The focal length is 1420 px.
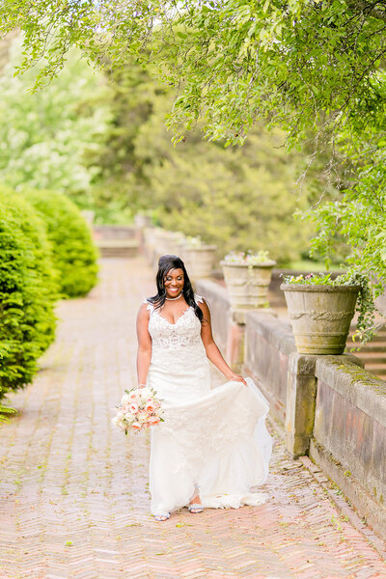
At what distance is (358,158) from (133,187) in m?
44.8

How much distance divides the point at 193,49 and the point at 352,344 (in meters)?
11.0

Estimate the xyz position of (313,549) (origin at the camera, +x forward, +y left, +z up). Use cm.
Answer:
(882, -75, -161)

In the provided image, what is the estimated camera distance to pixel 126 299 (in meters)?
37.1

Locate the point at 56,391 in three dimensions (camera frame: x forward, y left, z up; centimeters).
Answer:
(1858, 178, -133)

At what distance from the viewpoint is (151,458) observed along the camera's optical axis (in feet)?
33.2

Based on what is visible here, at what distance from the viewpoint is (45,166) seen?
6800cm

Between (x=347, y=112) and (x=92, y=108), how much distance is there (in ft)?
182

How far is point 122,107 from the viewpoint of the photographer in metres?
58.4

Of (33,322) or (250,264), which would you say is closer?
(33,322)

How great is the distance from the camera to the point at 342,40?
34.8 feet

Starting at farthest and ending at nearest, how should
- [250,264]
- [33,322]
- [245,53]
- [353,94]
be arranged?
1. [250,264]
2. [33,322]
3. [353,94]
4. [245,53]

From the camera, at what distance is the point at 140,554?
8678 mm

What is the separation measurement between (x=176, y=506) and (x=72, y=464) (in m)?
2.76

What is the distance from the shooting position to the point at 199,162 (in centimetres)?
4555

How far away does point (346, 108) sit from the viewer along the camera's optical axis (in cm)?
1169

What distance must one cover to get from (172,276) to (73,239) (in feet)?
88.4

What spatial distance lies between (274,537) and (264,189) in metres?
33.1

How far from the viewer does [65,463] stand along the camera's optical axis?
12.7 meters

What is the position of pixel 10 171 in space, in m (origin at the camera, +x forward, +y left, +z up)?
(69.31, 8.92, 5.77)

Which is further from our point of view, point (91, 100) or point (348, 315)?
point (91, 100)

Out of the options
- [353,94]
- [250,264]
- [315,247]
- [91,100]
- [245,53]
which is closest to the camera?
[245,53]
